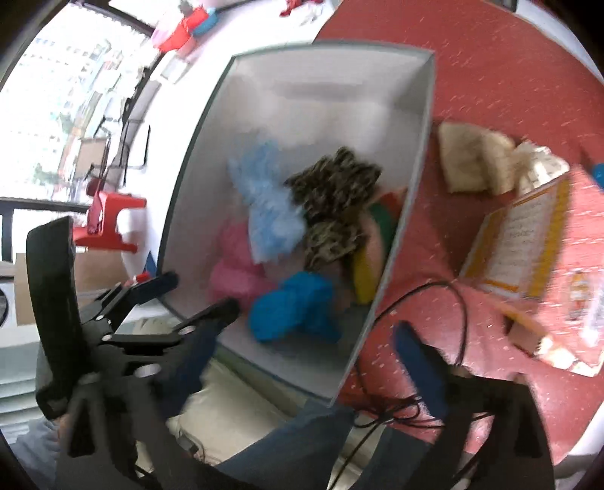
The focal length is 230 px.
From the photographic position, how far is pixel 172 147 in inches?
45.62

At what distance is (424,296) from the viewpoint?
19.7 cm

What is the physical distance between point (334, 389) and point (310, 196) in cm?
15.5

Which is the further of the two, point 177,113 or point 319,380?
point 177,113

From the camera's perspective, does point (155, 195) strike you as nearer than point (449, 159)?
No

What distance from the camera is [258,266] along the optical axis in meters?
0.244

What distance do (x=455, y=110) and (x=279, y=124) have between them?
205 millimetres

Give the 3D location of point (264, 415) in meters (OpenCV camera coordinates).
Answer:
(-0.092, 0.358, 0.436)

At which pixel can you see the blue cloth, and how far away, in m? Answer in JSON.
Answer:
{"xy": [294, 308], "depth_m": 0.174}

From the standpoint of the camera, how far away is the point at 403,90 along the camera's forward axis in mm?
165

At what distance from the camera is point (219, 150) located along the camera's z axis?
0.212 meters

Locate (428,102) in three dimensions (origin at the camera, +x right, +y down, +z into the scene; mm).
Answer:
(78, -98, 106)

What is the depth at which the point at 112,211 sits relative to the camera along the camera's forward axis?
1.081m

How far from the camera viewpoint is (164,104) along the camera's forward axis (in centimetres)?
125.2

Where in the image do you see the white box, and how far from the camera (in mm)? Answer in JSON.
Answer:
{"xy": [327, 119], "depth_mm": 221}

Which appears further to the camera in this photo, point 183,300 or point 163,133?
point 163,133

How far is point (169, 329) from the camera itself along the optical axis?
1.654 feet

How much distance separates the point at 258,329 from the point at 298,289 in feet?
0.174

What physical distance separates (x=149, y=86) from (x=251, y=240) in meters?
2.254
